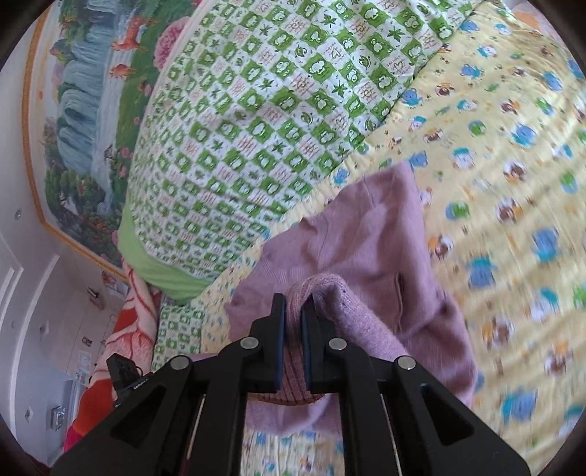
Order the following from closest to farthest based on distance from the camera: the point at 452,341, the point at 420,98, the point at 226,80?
the point at 452,341 < the point at 420,98 < the point at 226,80

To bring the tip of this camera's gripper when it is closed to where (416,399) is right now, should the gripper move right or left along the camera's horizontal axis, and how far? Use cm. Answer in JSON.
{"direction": "right", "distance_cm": 3.6}

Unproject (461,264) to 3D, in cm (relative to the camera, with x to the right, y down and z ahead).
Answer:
(17.0, 2.2, 17.9)

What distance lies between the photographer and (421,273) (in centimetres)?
19.0

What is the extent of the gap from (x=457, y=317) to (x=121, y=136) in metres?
0.963

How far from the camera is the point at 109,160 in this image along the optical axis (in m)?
0.628

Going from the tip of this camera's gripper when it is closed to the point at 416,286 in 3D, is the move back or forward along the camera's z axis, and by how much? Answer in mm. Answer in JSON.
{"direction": "forward", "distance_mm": 59}

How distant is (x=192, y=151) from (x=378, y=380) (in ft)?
1.578

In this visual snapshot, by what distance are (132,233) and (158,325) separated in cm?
36.0

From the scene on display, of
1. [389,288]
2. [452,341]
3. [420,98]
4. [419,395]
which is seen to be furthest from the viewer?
[420,98]

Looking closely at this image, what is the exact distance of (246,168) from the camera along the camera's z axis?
0.427 meters

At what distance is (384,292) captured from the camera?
0.221 metres

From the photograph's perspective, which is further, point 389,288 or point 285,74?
point 285,74

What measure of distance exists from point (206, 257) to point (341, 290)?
609 millimetres

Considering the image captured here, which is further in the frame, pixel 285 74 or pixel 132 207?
pixel 132 207

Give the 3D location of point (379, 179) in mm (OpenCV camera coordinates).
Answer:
(118, -85, 280)

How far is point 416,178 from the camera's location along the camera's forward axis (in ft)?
0.814

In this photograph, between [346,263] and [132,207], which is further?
[132,207]

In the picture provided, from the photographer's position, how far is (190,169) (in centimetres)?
43.3

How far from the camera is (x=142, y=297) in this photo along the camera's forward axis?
0.720 metres

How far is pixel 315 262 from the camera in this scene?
0.356 metres

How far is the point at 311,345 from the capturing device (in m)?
0.081

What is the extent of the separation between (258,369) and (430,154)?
0.297m

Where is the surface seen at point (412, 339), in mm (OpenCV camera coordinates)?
(120, 96, 187)

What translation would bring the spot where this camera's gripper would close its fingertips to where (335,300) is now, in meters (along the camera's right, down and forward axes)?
(0.021, -0.008, -0.021)

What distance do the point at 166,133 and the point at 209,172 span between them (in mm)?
152

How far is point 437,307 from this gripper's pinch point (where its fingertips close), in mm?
146
